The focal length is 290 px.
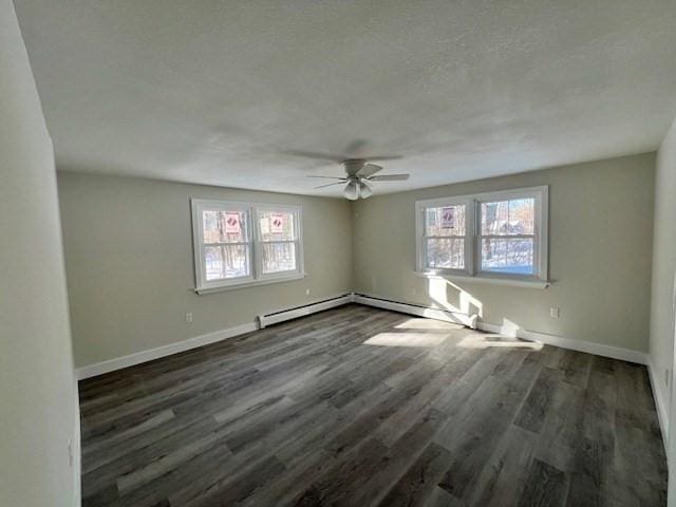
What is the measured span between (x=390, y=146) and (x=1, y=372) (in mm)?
2582

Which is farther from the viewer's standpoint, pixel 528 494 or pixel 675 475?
pixel 528 494

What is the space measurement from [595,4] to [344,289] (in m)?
5.49

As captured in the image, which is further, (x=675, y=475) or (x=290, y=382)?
(x=290, y=382)

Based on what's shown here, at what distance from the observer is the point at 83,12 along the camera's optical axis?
3.25 feet

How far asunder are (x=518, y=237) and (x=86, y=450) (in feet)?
16.5

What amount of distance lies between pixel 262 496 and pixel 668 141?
4006 mm

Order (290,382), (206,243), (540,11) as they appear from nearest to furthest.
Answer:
(540,11) → (290,382) → (206,243)

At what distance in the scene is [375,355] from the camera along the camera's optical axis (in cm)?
362

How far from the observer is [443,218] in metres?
4.79

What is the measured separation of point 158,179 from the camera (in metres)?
3.64

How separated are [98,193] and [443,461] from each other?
423cm

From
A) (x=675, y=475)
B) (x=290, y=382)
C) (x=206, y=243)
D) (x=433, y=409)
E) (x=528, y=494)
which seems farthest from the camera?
(x=206, y=243)

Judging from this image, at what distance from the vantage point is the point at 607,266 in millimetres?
3309

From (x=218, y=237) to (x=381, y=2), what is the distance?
3913mm

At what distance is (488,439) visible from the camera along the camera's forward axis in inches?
84.4

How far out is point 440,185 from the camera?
4660 millimetres

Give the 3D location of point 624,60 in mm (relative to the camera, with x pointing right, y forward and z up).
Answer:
(1354, 1361, 910)

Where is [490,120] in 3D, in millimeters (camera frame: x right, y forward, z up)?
(1087, 2055, 944)

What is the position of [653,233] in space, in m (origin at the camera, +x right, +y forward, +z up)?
(3.29, 3.01, 0.20)

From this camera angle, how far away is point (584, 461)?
1.93m

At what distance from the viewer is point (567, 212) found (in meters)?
3.54

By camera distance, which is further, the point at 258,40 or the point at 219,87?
the point at 219,87
